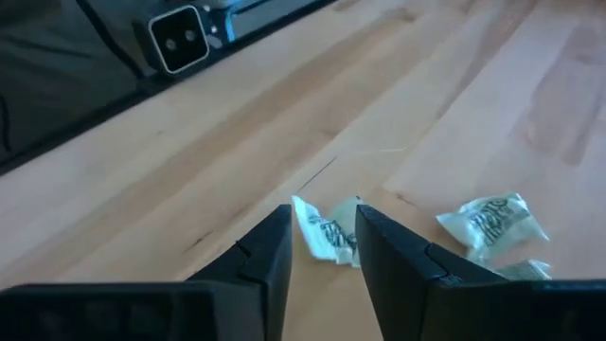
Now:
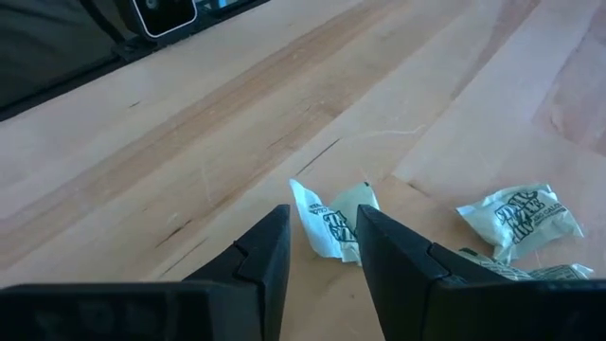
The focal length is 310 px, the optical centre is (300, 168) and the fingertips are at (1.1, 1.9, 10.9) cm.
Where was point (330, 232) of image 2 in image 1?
[326, 239]
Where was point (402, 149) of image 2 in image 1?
[392, 164]
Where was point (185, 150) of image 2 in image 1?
[202, 172]
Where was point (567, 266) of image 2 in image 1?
[526, 262]
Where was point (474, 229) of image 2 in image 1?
[451, 233]
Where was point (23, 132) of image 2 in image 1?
[65, 161]
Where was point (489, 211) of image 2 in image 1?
[463, 218]
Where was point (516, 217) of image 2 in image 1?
[488, 222]
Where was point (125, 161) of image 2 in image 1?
[152, 184]
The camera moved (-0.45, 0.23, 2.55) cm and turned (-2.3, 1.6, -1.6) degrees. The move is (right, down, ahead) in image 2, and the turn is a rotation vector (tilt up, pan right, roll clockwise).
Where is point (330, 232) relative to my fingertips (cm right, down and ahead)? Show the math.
In image 1: (326, 239)
Lens distortion: small
Corrected for the turn = (326, 239) rotated by (2.3, -1.6, 1.6) degrees = (315, 226)
Disparity in x = 315 - 330 = -15 px
Pixels from centre = 315 - 300 = 15 px
Depth = (focal length × move right - pixels from centre × move ahead) / disparity = (310 × (-0.45) - 15 × 2.55) / (-15) = (-139.5 - 38.25) / (-15) = -177.75 / (-15) = 11.8 cm
Right of the camera = (x - centre x) × depth / focal length = (330 - 300) × 11.8 / 310 = 1.1 cm
Down from the camera = (y - centre y) × depth / focal length = (232 - 168) × 11.8 / 310 = 2.4 cm
From the fingertips = (right, down, depth) - fingertips = (1.1, 2.4, 11.8) - (1.1, 1.9, 10.9) = (0.0, 0.5, 0.9) cm
Is that point where the fingertips would close? maybe
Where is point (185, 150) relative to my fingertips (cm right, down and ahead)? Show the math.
In image 1: (202, 172)
Lens distortion: small
Corrected for the turn = (202, 172) rotated by (2.3, -1.6, 1.6) degrees = (192, 157)
Disparity in x = 192 - 185 = 7 px, too small to triangulate
Depth ≈ 16.4 cm
Right of the camera = (x - centre x) × depth / focal length = (185 - 300) × 16.4 / 310 = -6.1 cm
Down from the camera = (y - centre y) × depth / focal length = (150 - 168) × 16.4 / 310 = -1.0 cm
From the fingertips = (right, down, depth) - fingertips = (-6.1, -1.0, 16.4) - (1.1, 1.9, 10.9) = (-7.2, -2.9, 5.5) cm
Is that point where the fingertips would close? no
